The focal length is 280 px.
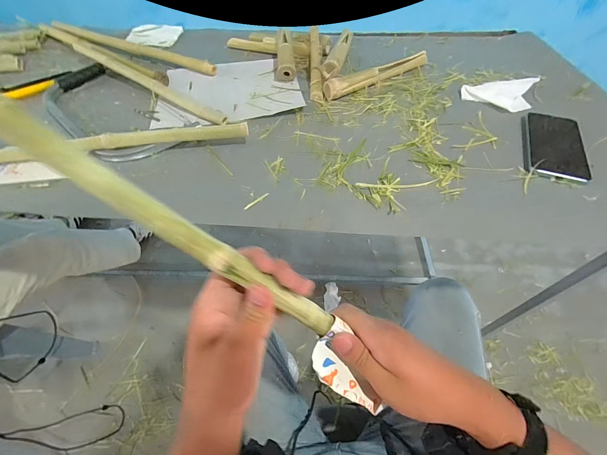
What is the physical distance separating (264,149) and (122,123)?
0.270m

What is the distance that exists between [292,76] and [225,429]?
590 mm

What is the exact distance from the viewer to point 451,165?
0.417 meters

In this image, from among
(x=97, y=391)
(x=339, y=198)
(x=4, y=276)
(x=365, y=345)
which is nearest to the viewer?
(x=365, y=345)

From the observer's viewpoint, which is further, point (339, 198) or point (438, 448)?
point (339, 198)

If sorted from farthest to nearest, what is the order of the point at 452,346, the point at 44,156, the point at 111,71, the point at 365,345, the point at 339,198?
the point at 111,71, the point at 452,346, the point at 339,198, the point at 365,345, the point at 44,156

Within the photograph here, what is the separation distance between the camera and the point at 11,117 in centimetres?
15.9

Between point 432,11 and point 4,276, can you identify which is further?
point 432,11

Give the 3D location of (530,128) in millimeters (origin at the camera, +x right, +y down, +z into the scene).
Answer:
(373, -163, 462)

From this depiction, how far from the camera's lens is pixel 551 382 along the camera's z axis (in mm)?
1015

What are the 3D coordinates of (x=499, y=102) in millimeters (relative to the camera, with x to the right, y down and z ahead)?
(354, -225, 507)

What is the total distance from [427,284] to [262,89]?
51.6 cm

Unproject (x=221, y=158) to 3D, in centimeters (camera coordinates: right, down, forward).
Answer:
(-12.5, -10.5, 43.2)

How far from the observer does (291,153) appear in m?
0.442

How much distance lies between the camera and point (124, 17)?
114.1 cm

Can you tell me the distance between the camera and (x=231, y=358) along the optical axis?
8.33 inches

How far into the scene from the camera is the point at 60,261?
81.4 centimetres

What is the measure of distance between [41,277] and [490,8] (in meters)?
1.812

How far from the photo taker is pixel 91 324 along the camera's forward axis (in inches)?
49.32

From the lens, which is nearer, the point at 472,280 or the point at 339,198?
the point at 339,198

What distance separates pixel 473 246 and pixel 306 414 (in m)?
1.294

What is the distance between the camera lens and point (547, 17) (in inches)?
44.68

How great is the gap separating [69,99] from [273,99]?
39.8 centimetres
